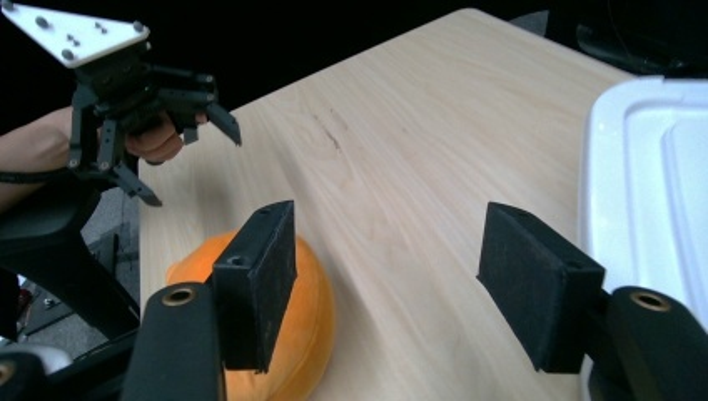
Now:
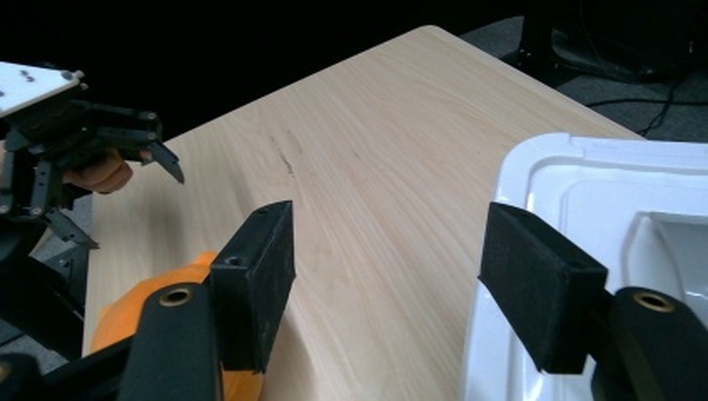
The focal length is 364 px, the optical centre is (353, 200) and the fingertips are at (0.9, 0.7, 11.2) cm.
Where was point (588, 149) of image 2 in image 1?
[686, 92]
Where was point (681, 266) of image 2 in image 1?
out of view
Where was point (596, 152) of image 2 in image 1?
[696, 94]
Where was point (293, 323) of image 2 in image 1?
[353, 287]
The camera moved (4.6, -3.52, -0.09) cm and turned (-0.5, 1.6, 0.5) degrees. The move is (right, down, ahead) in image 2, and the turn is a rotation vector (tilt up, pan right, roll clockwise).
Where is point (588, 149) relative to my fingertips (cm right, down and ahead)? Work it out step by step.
In image 1: (686, 92)
Lens distortion: small
Corrected for the turn = (686, 92) rotated by (0.5, -1.6, -0.5) degrees = (668, 88)
Shift in x = 668 - 588 = 80 px
Pixels from centre = 668 - 353 = 315 px
Depth = (focal length × move right - pixels from centre × move ahead) / shift = (364 × 4.6 - 315 × (-0.09)) / 80 = (1674.4 - (-28.35)) / 80 = 1702.75 / 80 = 21.3 cm
Right of the camera = (x - centre x) × depth / focal length = (588 - 353) × 21.3 / 364 = 13.8 cm
Down from the camera = (y - centre y) × depth / focal length = (149 - 200) × 21.3 / 364 = -3.0 cm
Offset = (right, down, depth) - fingertips = (13.8, -3.0, 21.3) - (0.9, 0.7, 11.2) = (12.9, -3.7, 10.1) cm
If I closed now, would that point be between the fingertips? no
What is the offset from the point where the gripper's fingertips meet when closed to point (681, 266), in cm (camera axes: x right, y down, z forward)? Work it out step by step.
In image 1: out of view, so can't triangulate
Depth by eye ≈ 15.0 cm
Right of the camera = (x - centre x) × depth / focal length = (681 - 353) × 15.0 / 364 = 13.5 cm
Down from the camera = (y - centre y) × depth / focal length = (266 - 200) × 15.0 / 364 = 2.7 cm
Offset = (right, down, depth) - fingertips = (13.5, 2.7, 15.0) - (0.9, 0.7, 11.2) = (12.6, 2.0, 3.8) cm
If I closed now, would that point be between the fingertips? no
